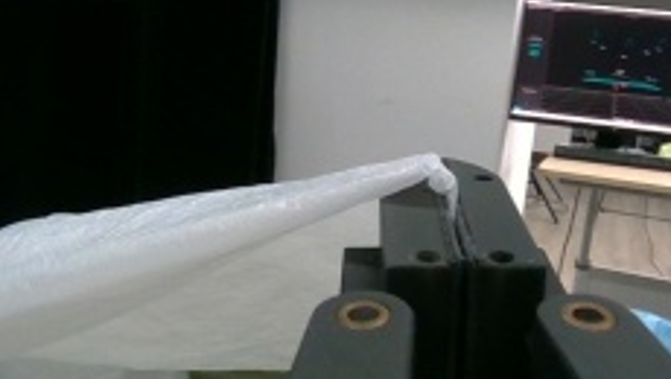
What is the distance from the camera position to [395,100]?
1.915 metres

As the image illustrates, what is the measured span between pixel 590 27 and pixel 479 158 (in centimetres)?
48.8

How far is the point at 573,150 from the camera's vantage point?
174.2 cm

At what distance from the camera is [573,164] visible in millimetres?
1592

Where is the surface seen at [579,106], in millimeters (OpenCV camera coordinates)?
(710, -242, 1792)

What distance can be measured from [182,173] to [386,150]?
24.38 inches

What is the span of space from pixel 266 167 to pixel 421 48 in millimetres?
618

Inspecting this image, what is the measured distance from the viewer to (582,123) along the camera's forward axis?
5.907ft

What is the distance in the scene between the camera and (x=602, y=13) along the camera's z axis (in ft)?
5.699

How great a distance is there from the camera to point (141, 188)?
1.666 meters

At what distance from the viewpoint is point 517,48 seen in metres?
1.765

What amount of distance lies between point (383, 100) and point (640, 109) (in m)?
0.746

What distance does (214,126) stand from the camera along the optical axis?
165.2cm

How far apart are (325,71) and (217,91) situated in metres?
0.462

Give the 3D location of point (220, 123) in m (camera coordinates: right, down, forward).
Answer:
(-0.291, -0.169, 1.648)

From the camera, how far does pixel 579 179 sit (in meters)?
1.476

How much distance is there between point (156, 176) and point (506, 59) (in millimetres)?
1012

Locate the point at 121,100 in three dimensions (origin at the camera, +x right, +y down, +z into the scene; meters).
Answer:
(-0.528, -0.222, 1.611)
